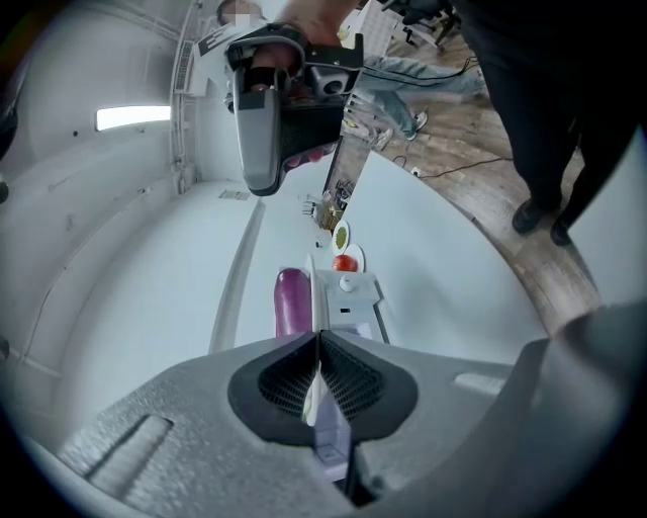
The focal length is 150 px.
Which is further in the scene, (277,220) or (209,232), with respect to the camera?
(277,220)

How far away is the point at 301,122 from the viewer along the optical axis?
106 mm

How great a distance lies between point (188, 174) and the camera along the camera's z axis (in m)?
2.38

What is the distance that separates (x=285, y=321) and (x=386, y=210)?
37.2 cm

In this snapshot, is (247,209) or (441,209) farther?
(247,209)

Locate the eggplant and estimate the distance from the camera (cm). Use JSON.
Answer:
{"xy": [293, 301], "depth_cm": 14.1}

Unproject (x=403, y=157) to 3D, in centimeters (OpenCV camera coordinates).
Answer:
(81.1, -96.4, 125.8)

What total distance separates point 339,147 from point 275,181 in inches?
142.94

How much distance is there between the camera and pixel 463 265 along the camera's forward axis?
0.19 metres

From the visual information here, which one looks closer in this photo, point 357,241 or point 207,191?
point 357,241

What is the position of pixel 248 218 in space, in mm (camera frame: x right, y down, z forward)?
(-1146, -569, 2212)

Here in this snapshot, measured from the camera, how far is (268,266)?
5.855 feet

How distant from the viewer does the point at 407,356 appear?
6.5cm

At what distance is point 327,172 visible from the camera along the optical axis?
129.96 inches

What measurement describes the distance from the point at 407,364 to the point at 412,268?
0.28 meters

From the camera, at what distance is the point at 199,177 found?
9.160 feet

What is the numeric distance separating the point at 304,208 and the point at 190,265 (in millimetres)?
2347

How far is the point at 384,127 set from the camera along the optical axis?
58.45 inches
